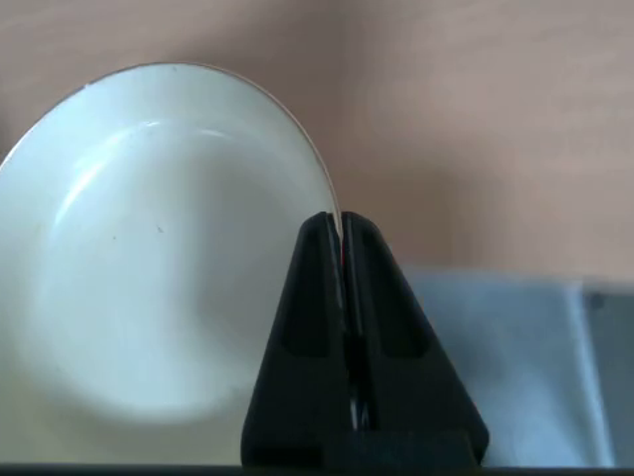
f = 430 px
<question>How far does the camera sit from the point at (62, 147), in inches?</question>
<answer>It's about 6.8 in away.</answer>
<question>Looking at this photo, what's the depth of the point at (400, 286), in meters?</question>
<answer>Around 0.098 m.</answer>
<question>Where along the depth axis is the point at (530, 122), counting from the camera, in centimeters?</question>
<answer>18.7 cm, roughly.</answer>
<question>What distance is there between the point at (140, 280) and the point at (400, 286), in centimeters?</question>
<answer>Straight line: 11.7 cm.</answer>
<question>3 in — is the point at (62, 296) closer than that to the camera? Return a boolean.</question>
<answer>false</answer>
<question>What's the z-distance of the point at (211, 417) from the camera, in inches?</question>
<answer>The point at (211, 417) sits about 6.2 in away.</answer>
